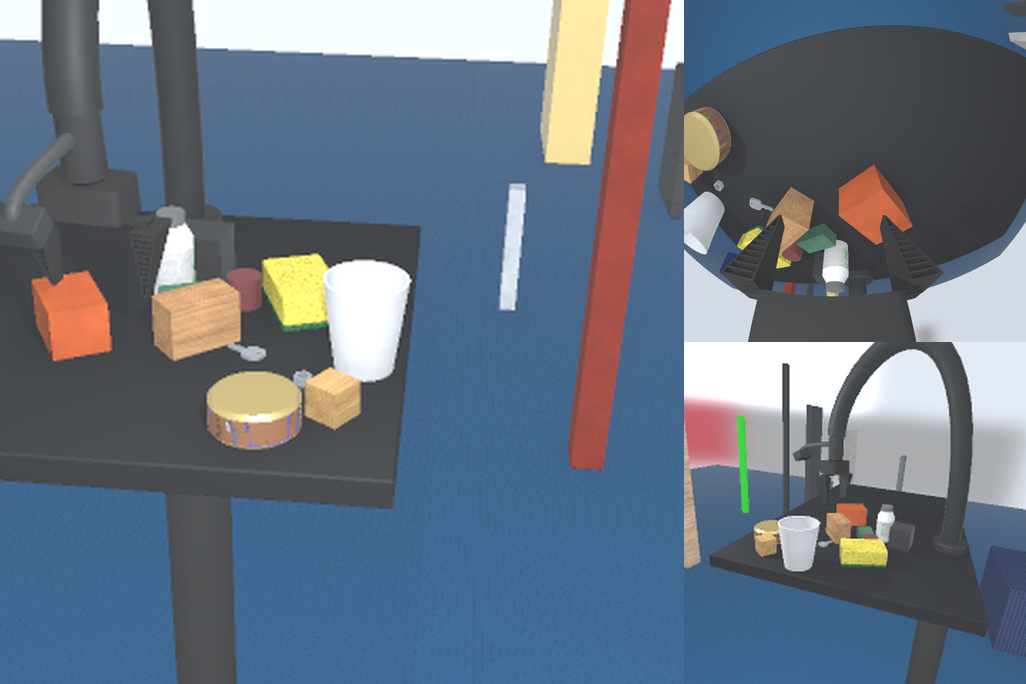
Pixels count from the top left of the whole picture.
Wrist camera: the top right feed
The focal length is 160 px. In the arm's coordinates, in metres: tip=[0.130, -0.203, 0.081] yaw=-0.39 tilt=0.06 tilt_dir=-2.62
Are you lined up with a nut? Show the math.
Nut: pixel (717, 186)
Where the gripper would land: (834, 177)
Gap right in the image: about -0.200 m
Gap up in the image: about -0.024 m
Image right, in the arm's axes = (cos(yaw), sin(yaw)) = (cos(-0.39), sin(-0.39)) = (0.925, -0.380)
Image up, in the arm's axes = (-sin(yaw), cos(yaw)) = (0.380, 0.925)
Move = gap right * image right + gap up * image up = -0.200 * (0.925, -0.380) + (-0.024) * (0.380, 0.925) = (-0.194, 0.054) m
New position = tip + move = (0.130, -0.203) + (-0.194, 0.054) = (-0.064, -0.149) m
Distance to move = sqrt((-0.194)^2 + 0.054^2) = 0.201 m
Lined up (within 0.02 m)? 0.201 >= 0.02, so no
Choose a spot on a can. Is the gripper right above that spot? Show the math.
Can: pixel (704, 138)
Where the gripper would land: (834, 177)
Gap right in the image: about -0.158 m
Gap up in the image: about 0.072 m
Image right, in the arm's axes = (cos(yaw), sin(yaw)) = (cos(-0.39), sin(-0.39)) = (0.925, -0.380)
Image up, in the arm's axes = (-sin(yaw), cos(yaw)) = (0.380, 0.925)
Move = gap right * image right + gap up * image up = -0.158 * (0.925, -0.380) + 0.072 * (0.380, 0.925) = (-0.119, 0.127) m
New position = tip + move = (0.130, -0.203) + (-0.119, 0.127) = (0.011, -0.076) m
Distance to move = sqrt((-0.119)^2 + 0.127^2) = 0.174 m
Lined up (within 0.02 m)? 0.174 >= 0.02, so no
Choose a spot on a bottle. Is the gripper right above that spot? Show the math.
Bottle: pixel (836, 267)
Where the gripper would land: (834, 177)
Gap right in the image: about 0.006 m
Gap up in the image: about -0.140 m
Image right, in the arm's axes = (cos(yaw), sin(yaw)) = (cos(-0.39), sin(-0.39)) = (0.925, -0.380)
Image up, in the arm's axes = (-sin(yaw), cos(yaw)) = (0.380, 0.925)
Move = gap right * image right + gap up * image up = 0.006 * (0.925, -0.380) + (-0.140) * (0.380, 0.925) = (-0.048, -0.132) m
New position = tip + move = (0.130, -0.203) + (-0.048, -0.132) = (0.082, -0.335) m
Distance to move = sqrt((-0.048)^2 + (-0.132)^2) = 0.140 m
Lined up (within 0.02 m)? 0.140 >= 0.02, so no
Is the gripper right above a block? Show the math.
Block: pixel (871, 204)
Where the gripper would land: (834, 177)
Gap right in the image: about 0.041 m
Gap up in the image: about 0.000 m
Image right, in the arm's axes = (cos(yaw), sin(yaw)) = (cos(-0.39), sin(-0.39)) = (0.925, -0.380)
Image up, in the arm's axes = (-sin(yaw), cos(yaw)) = (0.380, 0.925)
Move = gap right * image right + gap up * image up = 0.041 * (0.925, -0.380) + 0.000 * (0.380, 0.925) = (0.038, -0.016) m
New position = tip + move = (0.130, -0.203) + (0.038, -0.016) = (0.168, -0.219) m
Distance to move = sqrt(0.038^2 + (-0.016)^2) = 0.041 m
Lined up (within 0.02 m)? 0.041 >= 0.02, so no
